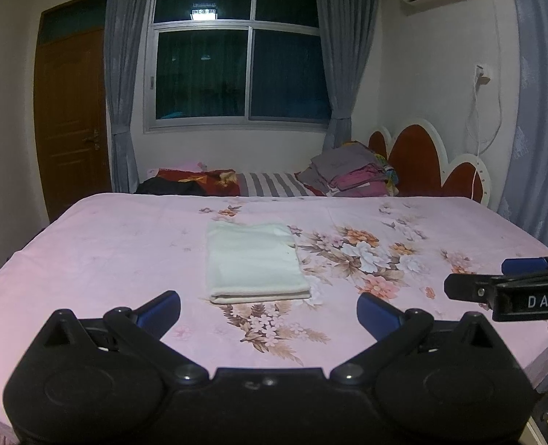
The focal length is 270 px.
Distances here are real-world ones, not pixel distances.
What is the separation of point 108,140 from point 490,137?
280.5 centimetres

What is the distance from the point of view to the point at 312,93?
2245mm

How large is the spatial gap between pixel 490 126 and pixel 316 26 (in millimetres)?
1744

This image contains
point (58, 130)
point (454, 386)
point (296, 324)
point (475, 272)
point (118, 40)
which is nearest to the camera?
point (454, 386)

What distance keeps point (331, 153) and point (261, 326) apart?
1972mm

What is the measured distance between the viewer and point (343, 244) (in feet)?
2.246

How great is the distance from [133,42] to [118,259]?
6.705 ft

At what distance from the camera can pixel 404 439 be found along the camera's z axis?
0.035m

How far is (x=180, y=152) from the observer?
2.191 m

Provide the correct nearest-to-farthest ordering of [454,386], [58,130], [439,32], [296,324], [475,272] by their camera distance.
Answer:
1. [454,386]
2. [296,324]
3. [475,272]
4. [439,32]
5. [58,130]

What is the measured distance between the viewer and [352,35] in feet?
6.324

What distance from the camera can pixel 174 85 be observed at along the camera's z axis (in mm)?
2007

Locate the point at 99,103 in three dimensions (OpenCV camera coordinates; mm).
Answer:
(-1493, -1034, 1810)

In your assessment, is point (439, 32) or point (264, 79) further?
point (264, 79)

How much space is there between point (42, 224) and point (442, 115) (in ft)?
12.186

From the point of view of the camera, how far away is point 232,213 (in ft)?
2.624

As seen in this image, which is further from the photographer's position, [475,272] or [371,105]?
[371,105]

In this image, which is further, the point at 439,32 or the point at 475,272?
the point at 439,32

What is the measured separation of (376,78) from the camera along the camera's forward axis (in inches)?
86.06

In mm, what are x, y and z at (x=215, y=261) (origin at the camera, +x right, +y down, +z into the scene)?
(-115, 76, 520)

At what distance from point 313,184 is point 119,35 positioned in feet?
6.648

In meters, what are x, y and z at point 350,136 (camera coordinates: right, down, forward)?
(0.714, -0.808, 2.364)

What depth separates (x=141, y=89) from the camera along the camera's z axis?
1.912 meters
